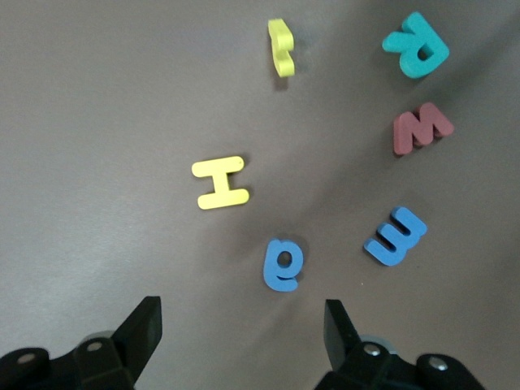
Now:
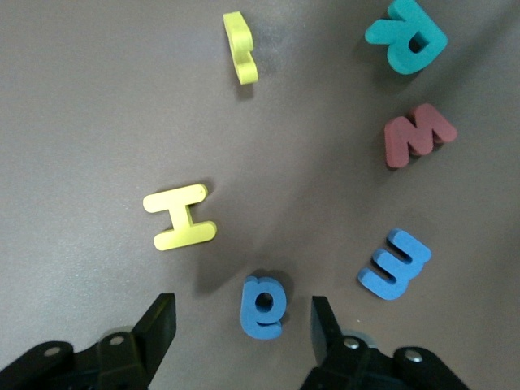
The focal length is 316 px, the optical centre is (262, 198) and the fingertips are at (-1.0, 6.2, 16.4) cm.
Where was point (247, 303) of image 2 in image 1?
[270, 258]
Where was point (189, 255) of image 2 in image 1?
[225, 215]
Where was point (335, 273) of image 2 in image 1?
[344, 240]
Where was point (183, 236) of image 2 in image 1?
[222, 198]
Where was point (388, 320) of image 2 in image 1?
[388, 285]
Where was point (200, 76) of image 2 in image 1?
[244, 69]
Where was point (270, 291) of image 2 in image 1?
[290, 250]
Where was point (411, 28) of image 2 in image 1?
[420, 40]
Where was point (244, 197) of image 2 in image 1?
[274, 170]
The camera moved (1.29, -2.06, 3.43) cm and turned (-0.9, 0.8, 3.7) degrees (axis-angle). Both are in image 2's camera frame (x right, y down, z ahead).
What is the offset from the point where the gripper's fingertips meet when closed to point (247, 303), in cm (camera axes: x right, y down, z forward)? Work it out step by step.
In image 1: (270, 258)
Lens distortion: small
With the camera's turn undone = (270, 258) rotated by (0.9, -0.8, -3.7) degrees = (269, 252)
Shift in y = 252 - 303 = -51 px
Pixels from centre = 252 - 198 = 54 px
Depth = (focal length * move down - pixels from centre * move ahead) / shift = (316 * (-2.06) - 54 * 3.43) / (-51) = (-650.96 - 185.22) / (-51) = -836.18 / (-51) = 16.4 cm
Right of the camera = (x - centre x) * depth / focal length = (247 - 262) * 16.4 / 316 = -0.8 cm
Down from the camera = (y - centre y) * depth / focal length = (303 - 198) * 16.4 / 316 = 5.4 cm
From the fingertips = (right, down, depth) - fingertips = (-0.8, 5.4, 16.4) - (-1.0, 6.2, 16.4) = (0.2, -0.8, 0.0) cm
Would the fingertips close on that exact spot? yes
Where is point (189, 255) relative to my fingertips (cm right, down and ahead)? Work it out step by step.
In image 1: (225, 215)
Lens distortion: small
With the camera's turn undone = (225, 215) rotated by (0.9, -0.8, -3.7) degrees = (222, 213)
Shift in y = 213 - 255 = -42 px
Pixels from centre = 213 - 198 = 15 px
Depth = (focal length * move down - pixels from centre * move ahead) / shift = (316 * (-2.06) - 15 * 3.43) / (-42) = (-650.96 - 51.45) / (-42) = -702.41 / (-42) = 16.7 cm
Right of the camera = (x - centre x) * depth / focal length = (189 - 262) * 16.7 / 316 = -3.9 cm
Down from the camera = (y - centre y) * depth / focal length = (255 - 198) * 16.7 / 316 = 3.0 cm
From the fingertips = (right, down, depth) - fingertips = (-3.9, 3.0, 16.7) - (-1.0, 6.2, 16.4) = (-2.9, -3.2, 0.3) cm
Would the fingertips close on that exact spot? no
